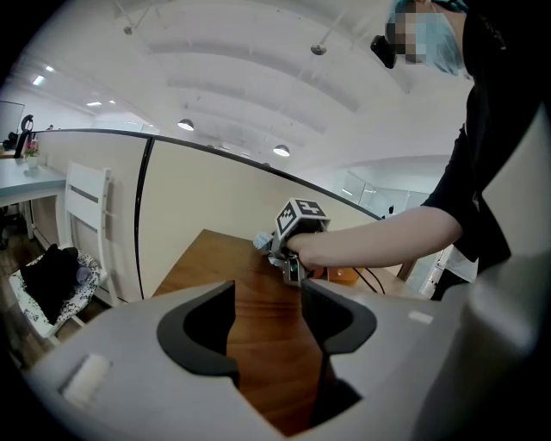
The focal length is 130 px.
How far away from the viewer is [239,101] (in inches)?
118.25

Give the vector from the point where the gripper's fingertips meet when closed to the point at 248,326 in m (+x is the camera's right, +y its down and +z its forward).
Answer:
(-0.046, 0.105, 0.049)

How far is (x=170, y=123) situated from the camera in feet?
10.144

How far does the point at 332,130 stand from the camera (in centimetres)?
336.2

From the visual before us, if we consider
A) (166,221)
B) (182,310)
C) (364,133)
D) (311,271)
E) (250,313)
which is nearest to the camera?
(182,310)

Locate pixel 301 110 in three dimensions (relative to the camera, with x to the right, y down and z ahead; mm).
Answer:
(769, -3058, 2978)

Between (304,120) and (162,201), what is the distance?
4.334 metres

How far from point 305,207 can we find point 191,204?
1.227 ft

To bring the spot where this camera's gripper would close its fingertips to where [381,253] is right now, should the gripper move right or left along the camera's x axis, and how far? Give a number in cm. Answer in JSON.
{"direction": "right", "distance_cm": 13.6}

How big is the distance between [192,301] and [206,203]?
39.9 cm

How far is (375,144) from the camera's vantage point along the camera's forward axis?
78.01 inches

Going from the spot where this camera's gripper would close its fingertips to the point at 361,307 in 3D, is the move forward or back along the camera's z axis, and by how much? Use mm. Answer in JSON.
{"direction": "back", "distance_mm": 52}

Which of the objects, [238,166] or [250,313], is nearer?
[250,313]

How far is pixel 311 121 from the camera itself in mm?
3291

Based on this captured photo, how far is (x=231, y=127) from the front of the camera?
13.537 feet

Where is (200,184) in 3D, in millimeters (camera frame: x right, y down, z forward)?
(-246, -115, 389)

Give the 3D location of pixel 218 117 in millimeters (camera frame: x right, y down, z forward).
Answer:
(-2015, -3671, 3750)

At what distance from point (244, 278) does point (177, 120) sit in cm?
567.8

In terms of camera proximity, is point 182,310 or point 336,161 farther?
point 336,161

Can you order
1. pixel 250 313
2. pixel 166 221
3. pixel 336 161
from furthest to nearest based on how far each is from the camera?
pixel 336 161, pixel 166 221, pixel 250 313

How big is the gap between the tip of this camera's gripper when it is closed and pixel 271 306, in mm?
147

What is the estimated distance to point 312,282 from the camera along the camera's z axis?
0.338ft

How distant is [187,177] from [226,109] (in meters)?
4.746

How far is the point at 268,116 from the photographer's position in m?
3.497

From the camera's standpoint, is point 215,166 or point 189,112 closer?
point 215,166

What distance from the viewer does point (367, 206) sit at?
3857mm

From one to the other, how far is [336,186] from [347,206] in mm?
3458
